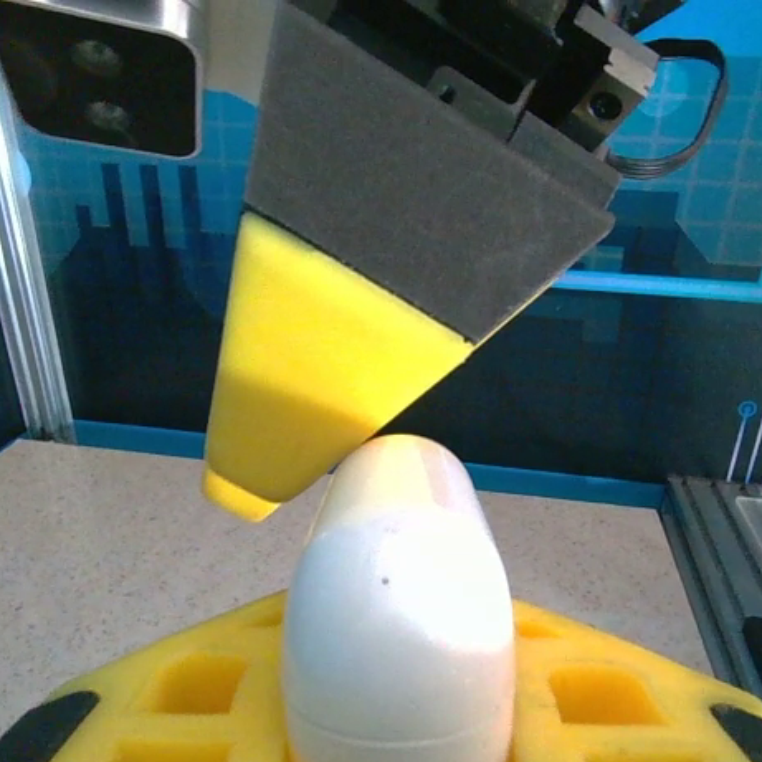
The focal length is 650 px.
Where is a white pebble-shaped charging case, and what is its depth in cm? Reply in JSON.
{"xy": [394, 612], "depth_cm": 4.9}
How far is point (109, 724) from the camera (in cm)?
5.6
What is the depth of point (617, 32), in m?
0.111
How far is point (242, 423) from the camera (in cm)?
9.2
